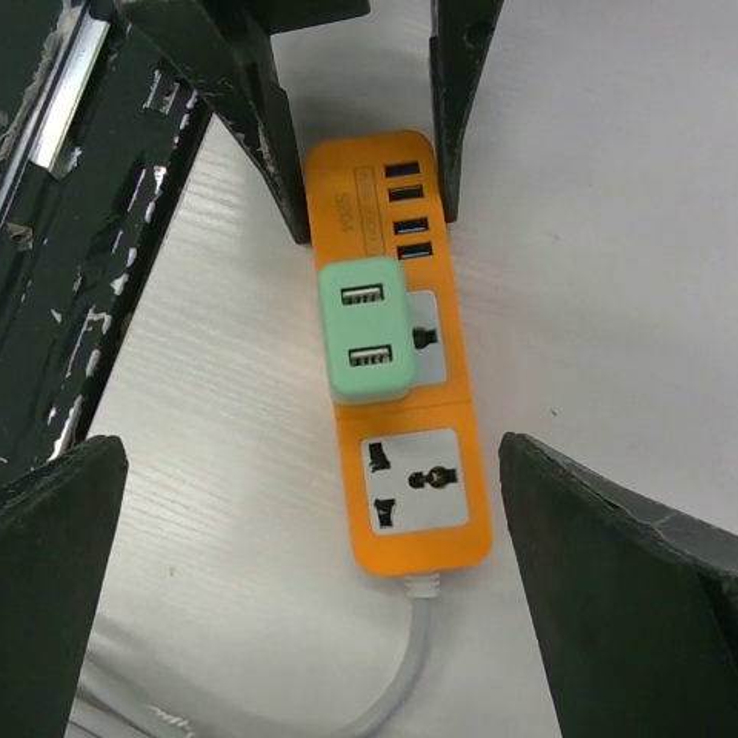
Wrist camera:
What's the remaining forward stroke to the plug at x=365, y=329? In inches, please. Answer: Approx. 2 in
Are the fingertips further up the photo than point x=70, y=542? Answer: Yes
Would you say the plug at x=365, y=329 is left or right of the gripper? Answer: Right
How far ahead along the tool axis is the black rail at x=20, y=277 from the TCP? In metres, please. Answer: Approx. 0.12 m
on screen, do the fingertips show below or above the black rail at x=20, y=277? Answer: Below
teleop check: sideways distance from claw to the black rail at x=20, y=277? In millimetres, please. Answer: Left by 121 mm
